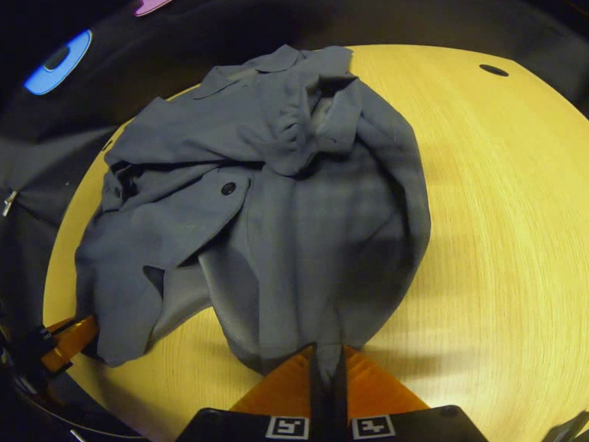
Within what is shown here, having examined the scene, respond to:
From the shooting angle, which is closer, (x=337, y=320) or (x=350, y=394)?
(x=350, y=394)

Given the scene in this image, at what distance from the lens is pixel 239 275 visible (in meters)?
0.15

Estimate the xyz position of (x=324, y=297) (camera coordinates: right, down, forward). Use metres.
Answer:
(0.016, 0.049, 0.132)

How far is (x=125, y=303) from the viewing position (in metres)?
0.17

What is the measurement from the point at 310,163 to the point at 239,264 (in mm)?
102

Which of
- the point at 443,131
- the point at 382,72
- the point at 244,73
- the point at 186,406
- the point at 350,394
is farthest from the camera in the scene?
the point at 244,73

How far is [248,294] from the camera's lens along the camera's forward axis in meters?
0.15

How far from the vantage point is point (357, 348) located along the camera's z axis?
11.6 centimetres

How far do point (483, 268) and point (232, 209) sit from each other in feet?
0.58

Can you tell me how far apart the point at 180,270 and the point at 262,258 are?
70 mm

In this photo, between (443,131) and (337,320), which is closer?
(337,320)

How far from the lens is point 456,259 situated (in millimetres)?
127

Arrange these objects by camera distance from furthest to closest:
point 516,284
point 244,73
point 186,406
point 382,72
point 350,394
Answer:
point 244,73 > point 382,72 > point 186,406 > point 516,284 > point 350,394

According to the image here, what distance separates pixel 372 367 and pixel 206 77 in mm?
615

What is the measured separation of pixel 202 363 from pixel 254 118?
0.26 meters

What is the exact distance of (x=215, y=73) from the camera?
0.43m

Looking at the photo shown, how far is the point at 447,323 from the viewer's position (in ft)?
0.36

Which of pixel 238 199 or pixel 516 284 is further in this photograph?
pixel 238 199

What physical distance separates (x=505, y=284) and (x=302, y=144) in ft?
0.63

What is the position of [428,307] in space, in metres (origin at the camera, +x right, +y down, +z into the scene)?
(0.077, 0.055, 0.118)

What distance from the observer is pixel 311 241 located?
0.15m

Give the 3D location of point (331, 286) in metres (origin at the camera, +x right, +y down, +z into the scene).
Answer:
(0.021, 0.042, 0.134)

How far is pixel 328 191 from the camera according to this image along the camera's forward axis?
168 millimetres
